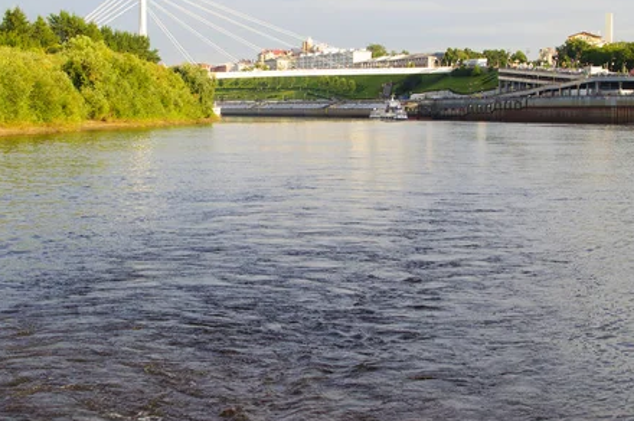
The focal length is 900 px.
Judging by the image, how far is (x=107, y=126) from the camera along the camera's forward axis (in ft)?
234

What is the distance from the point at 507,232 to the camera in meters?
17.2

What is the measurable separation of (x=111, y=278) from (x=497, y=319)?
555 cm

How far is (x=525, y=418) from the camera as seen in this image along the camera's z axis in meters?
7.16

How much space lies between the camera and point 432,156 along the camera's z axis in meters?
42.9

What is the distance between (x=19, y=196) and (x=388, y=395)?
690 inches

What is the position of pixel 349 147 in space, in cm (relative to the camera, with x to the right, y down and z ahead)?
(186, -359, 5136)

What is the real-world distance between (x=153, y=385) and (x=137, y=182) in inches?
800

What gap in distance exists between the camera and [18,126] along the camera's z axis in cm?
5847

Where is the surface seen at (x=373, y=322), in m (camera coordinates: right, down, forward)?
(0.65, 1.27, 10.21)

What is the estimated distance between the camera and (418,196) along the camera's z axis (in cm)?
2395

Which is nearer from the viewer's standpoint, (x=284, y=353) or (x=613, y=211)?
(x=284, y=353)

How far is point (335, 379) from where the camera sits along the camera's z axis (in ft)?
26.6

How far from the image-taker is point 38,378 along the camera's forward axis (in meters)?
8.09

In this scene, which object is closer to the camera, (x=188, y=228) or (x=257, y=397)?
(x=257, y=397)

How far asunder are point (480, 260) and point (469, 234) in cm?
281

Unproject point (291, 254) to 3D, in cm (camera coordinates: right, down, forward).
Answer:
(-41, 72, 1478)

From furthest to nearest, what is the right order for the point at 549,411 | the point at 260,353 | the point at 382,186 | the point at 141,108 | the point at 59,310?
the point at 141,108 > the point at 382,186 > the point at 59,310 > the point at 260,353 > the point at 549,411

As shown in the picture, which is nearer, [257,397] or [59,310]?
[257,397]

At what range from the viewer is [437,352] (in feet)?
29.4

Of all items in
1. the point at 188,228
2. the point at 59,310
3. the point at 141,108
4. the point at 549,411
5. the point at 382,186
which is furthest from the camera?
the point at 141,108

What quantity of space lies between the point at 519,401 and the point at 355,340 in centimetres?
229

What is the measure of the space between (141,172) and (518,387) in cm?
2492
